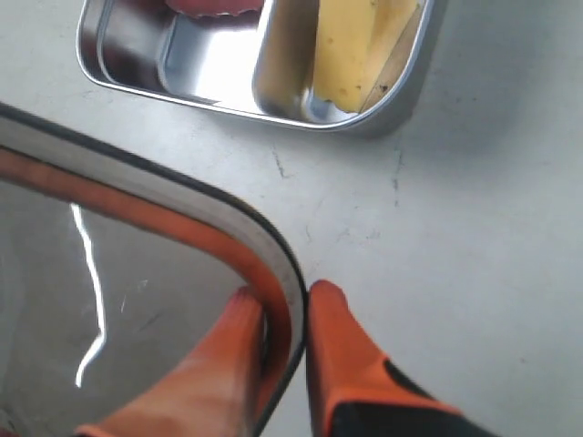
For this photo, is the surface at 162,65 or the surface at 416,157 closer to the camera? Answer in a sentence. Measured from the camera, the closer of the surface at 162,65 and the surface at 416,157 is the surface at 416,157.
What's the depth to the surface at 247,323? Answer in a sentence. Along the camera's viewing axis, the surface at 247,323 is 9.3 cm out.
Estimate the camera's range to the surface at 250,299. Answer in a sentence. In this image, the depth of the surface at 250,299 is roughly 10.5 cm.
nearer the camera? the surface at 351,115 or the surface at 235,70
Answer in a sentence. Of the surface at 235,70 and the surface at 351,115, the one nearer the lens is the surface at 351,115.
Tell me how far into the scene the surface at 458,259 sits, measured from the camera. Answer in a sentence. The surface at 458,259 has a depth from the camera of 22.4 cm.
